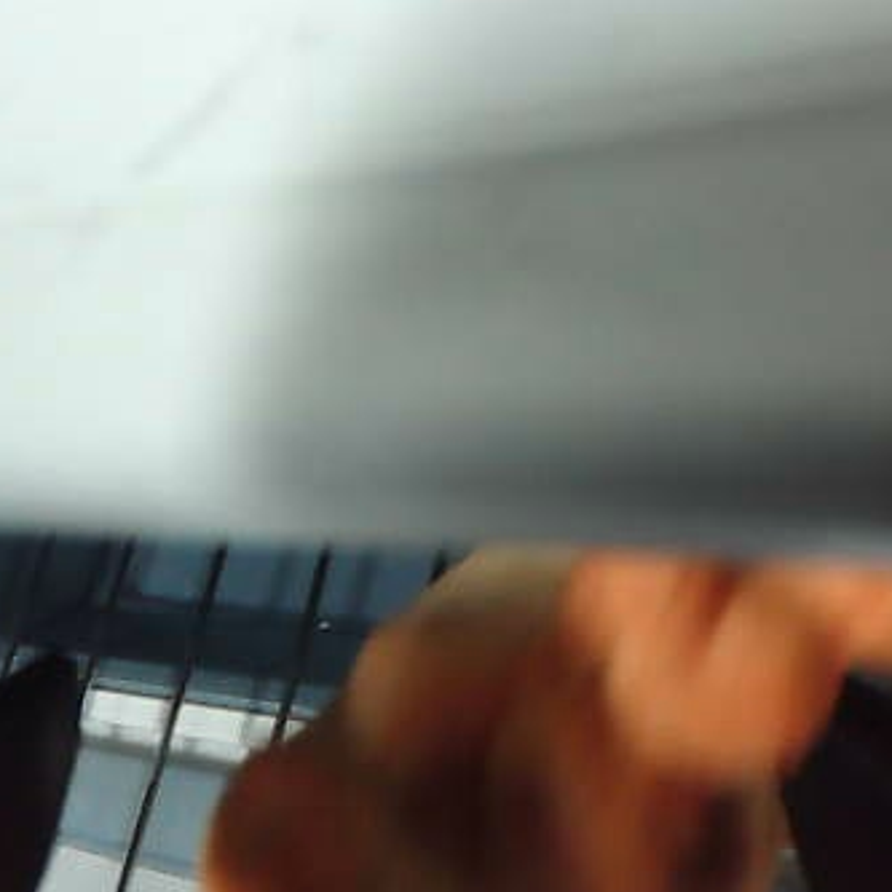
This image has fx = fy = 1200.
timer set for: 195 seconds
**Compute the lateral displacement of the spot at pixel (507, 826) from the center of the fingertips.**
right by 0.6 centimetres

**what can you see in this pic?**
a blurry grey and white surface, a lumpy orange-brown thing, dark gripper jaws, a dark blue and pale surface with black lines

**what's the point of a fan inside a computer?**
it moves air through to keep the parts from overheating.

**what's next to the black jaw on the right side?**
a blurry, lumpy orange-brown thing is next to it.

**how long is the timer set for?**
the timer is set for 195 seconds.

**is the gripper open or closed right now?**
it looks open

